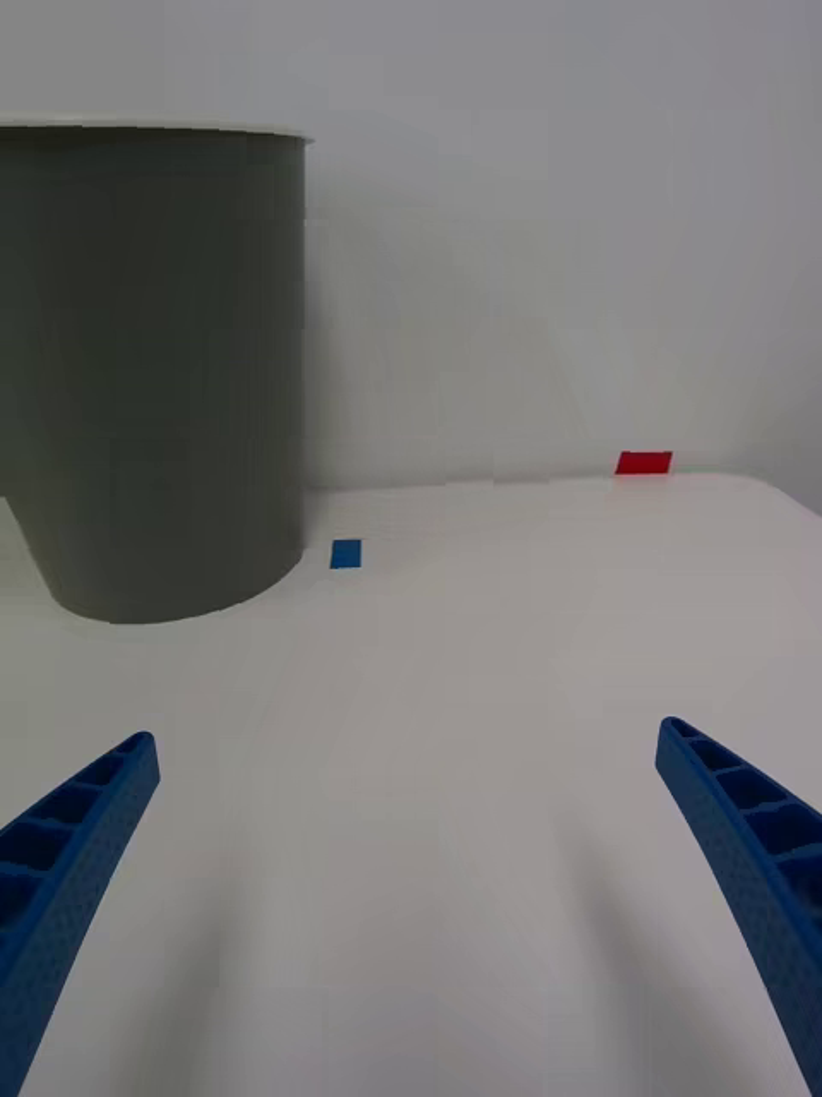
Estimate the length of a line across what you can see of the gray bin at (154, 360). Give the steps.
Real size ≈ 23.0 cm
Opposite edges: (152, 129), (152, 623)
Size in the image = 623 − 129 = 494 px
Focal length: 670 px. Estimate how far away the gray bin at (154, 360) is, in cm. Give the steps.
Depth = focal length × real size / size in the image = 670 × 23.0 / 494 = 31.2 cm
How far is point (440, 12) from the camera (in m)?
0.397
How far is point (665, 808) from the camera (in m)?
0.247
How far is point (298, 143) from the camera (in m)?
0.309
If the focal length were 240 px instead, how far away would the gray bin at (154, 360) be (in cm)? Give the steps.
Depth = focal length × real size / size in the image = 240 × 23.0 / 494 = 11.2 cm
